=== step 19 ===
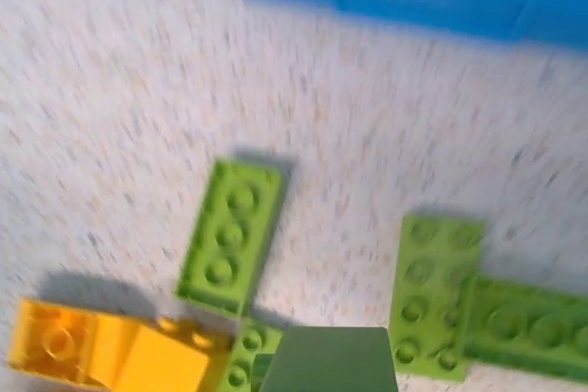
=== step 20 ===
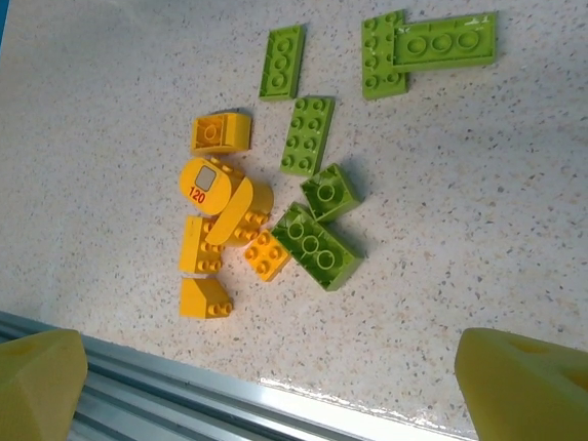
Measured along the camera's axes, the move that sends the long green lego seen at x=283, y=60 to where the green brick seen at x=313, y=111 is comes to 2.2 centimetres right, 5.0 centimetres down and 2.6 centimetres back.
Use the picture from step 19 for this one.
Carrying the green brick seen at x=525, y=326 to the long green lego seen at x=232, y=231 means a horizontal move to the left in the frame.
